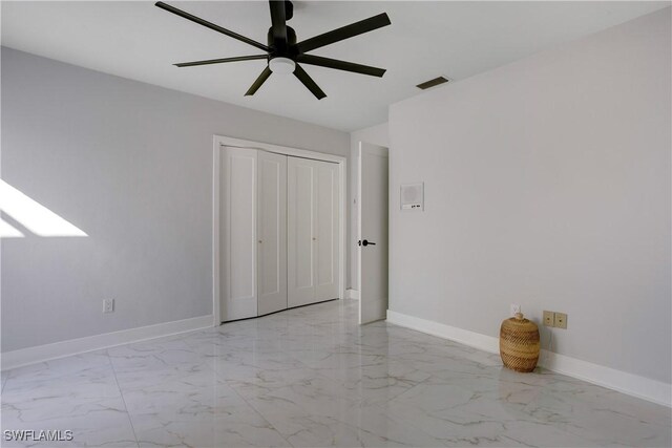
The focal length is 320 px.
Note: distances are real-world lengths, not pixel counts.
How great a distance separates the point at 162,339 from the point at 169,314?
0.24m

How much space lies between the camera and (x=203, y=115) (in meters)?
3.47

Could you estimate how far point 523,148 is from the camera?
2652 mm

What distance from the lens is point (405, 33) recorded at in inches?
90.0

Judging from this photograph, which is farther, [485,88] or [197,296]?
[197,296]

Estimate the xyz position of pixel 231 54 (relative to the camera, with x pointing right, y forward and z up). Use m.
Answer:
(-0.84, 2.58, 1.37)

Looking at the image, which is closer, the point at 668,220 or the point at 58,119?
the point at 668,220

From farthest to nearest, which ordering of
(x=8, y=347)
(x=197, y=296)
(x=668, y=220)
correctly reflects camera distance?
(x=197, y=296)
(x=8, y=347)
(x=668, y=220)

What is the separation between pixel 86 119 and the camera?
281 centimetres

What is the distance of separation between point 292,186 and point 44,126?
245 cm

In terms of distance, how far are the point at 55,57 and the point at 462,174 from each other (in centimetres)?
365

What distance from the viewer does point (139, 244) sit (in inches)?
121

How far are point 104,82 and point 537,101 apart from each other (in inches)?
147

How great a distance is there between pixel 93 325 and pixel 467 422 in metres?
3.07

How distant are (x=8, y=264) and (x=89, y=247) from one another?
0.51m

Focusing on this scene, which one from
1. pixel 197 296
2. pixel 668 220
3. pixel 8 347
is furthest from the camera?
pixel 197 296

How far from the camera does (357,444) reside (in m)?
1.64

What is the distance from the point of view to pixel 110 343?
2.91 m

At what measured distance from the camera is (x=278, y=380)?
7.57ft

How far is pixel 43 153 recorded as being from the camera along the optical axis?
262 centimetres

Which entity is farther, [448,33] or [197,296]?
[197,296]

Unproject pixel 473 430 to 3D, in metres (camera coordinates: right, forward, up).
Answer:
(0.75, 1.75, -1.13)

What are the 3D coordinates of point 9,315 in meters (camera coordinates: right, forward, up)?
(-2.53, 2.49, -0.71)
